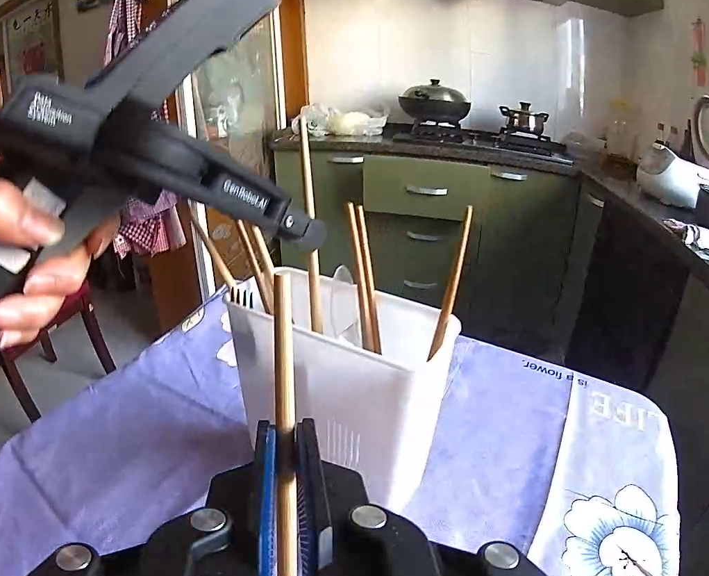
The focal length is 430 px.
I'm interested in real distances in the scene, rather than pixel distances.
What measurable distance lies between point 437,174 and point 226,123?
77.2cm

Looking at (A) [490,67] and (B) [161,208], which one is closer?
(B) [161,208]

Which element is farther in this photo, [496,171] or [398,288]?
[398,288]

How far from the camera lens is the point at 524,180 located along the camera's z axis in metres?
1.54

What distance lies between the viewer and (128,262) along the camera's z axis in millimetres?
2176

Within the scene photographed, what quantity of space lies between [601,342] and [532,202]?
24.28 inches

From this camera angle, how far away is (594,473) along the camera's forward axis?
322mm

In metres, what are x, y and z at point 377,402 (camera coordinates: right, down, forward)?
(0.013, 0.060, 0.223)

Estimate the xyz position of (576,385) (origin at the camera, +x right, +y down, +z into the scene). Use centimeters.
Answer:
(25.9, 10.3, 43.6)

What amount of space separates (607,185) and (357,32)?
1.39 metres

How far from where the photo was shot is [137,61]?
0.12 meters

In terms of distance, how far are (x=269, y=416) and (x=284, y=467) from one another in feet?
0.60

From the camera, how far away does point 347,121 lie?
5.911 ft

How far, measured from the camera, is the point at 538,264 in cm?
166.4

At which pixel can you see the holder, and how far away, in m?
[338,388], 0.235 m

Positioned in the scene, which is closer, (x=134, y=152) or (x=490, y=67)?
(x=134, y=152)

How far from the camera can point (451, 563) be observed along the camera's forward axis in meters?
0.07

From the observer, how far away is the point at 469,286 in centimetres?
179.4
